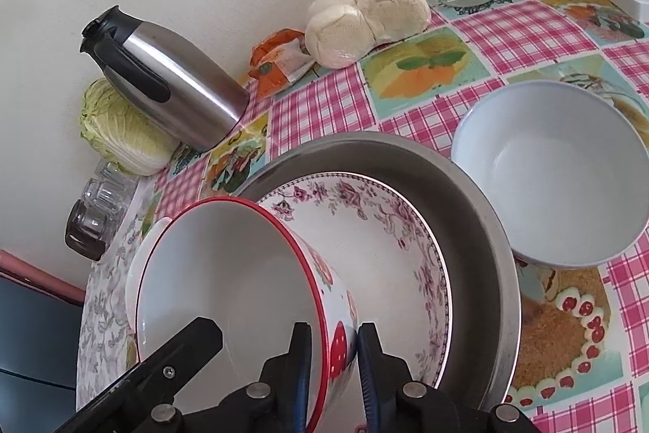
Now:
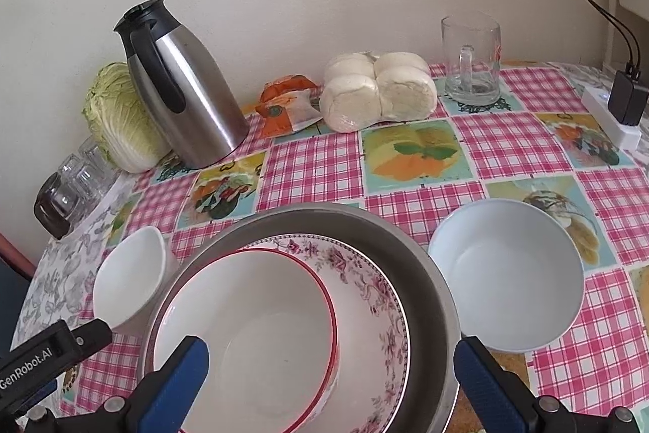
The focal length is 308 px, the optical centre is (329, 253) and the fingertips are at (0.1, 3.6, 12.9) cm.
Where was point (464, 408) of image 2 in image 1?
[534, 350]
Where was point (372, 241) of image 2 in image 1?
[386, 164]
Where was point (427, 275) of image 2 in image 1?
[456, 186]
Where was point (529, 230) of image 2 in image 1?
[570, 114]
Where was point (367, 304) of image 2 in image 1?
[393, 238]
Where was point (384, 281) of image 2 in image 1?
[404, 204]
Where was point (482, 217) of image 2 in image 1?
[511, 107]
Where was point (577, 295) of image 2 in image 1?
[647, 183]
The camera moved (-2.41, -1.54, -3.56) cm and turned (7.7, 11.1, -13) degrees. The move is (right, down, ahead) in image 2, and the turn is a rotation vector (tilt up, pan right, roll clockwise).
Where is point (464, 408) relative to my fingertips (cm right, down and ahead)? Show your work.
Same point in image 1: (534, 350)
Lens distortion: too large to triangulate
Depth by eye ≈ 18.1 cm
Right of the camera ≈ 9.5 cm
Down from the camera ≈ 10.9 cm
From the fingertips = (right, down, depth) - fingertips = (9.5, 10.9, 18.1) - (0.1, 3.6, 12.9) = (9.4, 7.3, 5.2) cm
Between the fingers? no
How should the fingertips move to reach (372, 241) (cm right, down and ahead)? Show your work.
Same point in image 1: (386, 164)
Lens distortion: small
Without the rotation = (386, 164) rotated by (-7.7, -11.1, 13) degrees = (338, 216)
Shift in x = 338 - 372 = -34 px
Pixels from centre = 338 - 329 = 9 px
Depth = (focal length · move right - pixels from centre · move ahead) / shift = (308 · (-2.41) - 9 · (-3.56)) / (-34) = (-742.28 - (-32.04)) / (-34) = -710.24 / (-34) = 20.9 cm
Right of the camera = (x - centre x) · depth / focal length = (372 - 329) · 20.9 / 308 = 2.9 cm
Down from the camera = (y - centre y) · depth / focal length = (241 - 253) · 20.9 / 308 = -0.8 cm
From the fingertips = (right, down, depth) - fingertips = (2.9, -0.8, 20.9) - (0.1, 3.6, 12.9) = (2.8, -4.4, 8.0) cm
Between the fingers? no
